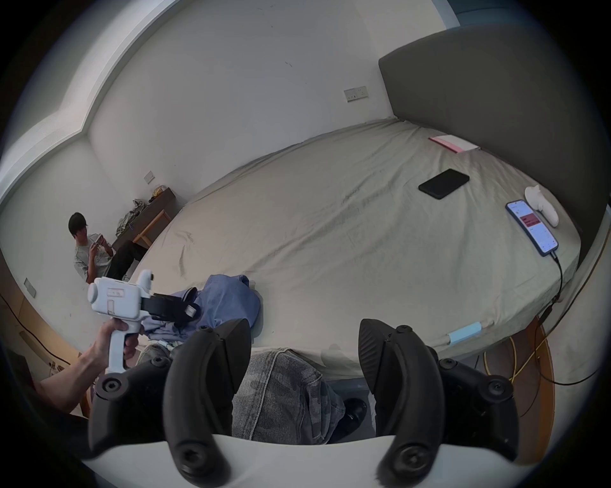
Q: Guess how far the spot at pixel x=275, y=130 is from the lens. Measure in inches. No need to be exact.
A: Approx. 49 inches
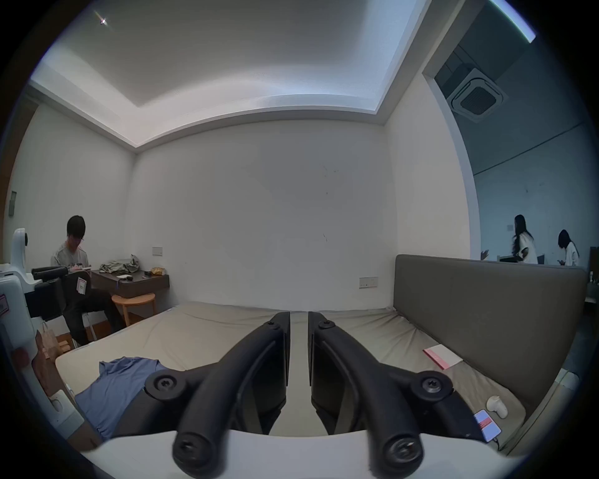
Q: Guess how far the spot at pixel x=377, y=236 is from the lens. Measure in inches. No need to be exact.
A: Approx. 58 inches
